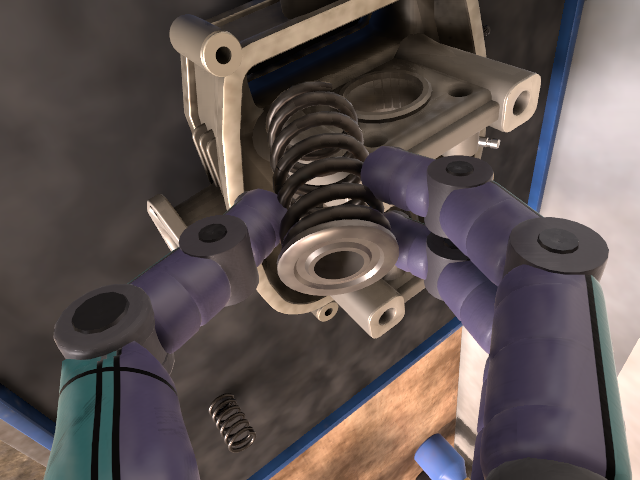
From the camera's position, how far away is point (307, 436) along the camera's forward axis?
46.1 cm

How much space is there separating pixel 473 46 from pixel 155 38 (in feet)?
0.489

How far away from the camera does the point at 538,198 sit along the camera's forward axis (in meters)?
0.469

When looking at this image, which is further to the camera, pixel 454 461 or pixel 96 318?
pixel 454 461

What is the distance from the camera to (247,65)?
16.3 centimetres

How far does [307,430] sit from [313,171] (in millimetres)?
426

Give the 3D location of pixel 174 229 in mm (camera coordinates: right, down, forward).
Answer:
(-63, -5, 200)

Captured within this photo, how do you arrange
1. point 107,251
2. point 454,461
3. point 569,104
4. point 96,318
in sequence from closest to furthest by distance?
1. point 96,318
2. point 107,251
3. point 569,104
4. point 454,461

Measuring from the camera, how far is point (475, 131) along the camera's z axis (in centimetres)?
18.5

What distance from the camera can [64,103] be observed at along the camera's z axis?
0.617 feet

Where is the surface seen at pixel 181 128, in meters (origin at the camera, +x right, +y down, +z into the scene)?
(-0.067, -0.054, 0.222)

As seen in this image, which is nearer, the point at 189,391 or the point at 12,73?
the point at 12,73

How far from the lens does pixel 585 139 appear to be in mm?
401

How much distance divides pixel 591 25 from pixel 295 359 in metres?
0.348

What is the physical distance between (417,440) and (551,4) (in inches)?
32.93

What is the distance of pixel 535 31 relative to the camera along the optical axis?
34.1cm

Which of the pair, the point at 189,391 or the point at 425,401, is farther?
the point at 425,401

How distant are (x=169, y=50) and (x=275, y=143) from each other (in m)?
0.134

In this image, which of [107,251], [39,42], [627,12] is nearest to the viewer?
[39,42]

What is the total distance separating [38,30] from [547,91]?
37.6 cm

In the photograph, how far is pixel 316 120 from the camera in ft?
0.310

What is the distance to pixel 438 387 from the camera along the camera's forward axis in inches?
33.34

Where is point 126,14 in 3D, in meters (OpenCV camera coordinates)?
(-0.078, -0.091, 0.185)
